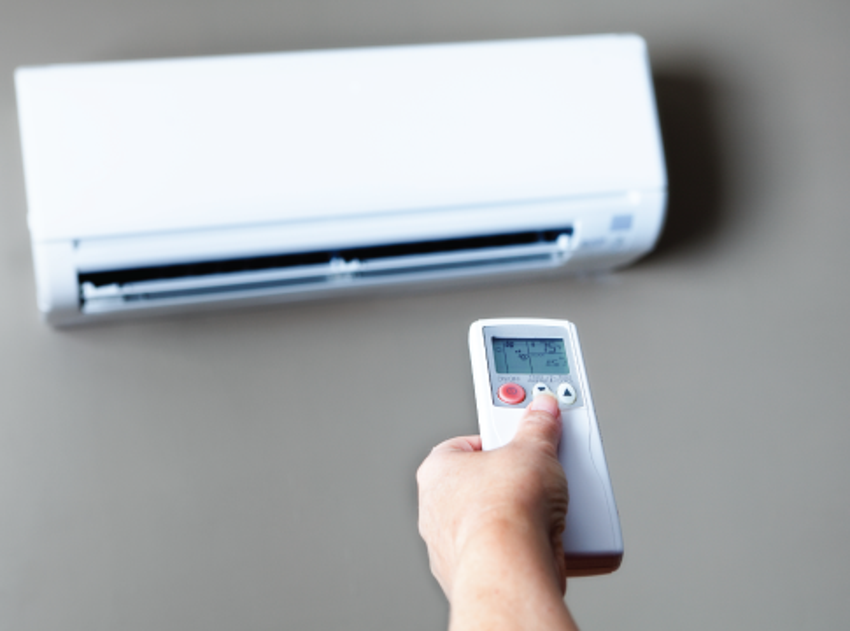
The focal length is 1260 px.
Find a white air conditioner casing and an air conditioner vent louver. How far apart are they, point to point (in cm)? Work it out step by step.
White air conditioner casing: at (337, 172), depth: about 152.0 cm
Air conditioner vent louver: at (321, 269), depth: about 156.4 cm
Gap across the image: about 11.7 cm
Depth gap = 156.4 - 152.0 = 4.4 cm
Distance = sqrt(gap across the image^2 + depth gap^2) = sqrt(11.7^2 + 4.4^2) = 12.5 cm
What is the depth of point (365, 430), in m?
1.635
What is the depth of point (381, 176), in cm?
152.9
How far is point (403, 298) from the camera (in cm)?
169.5
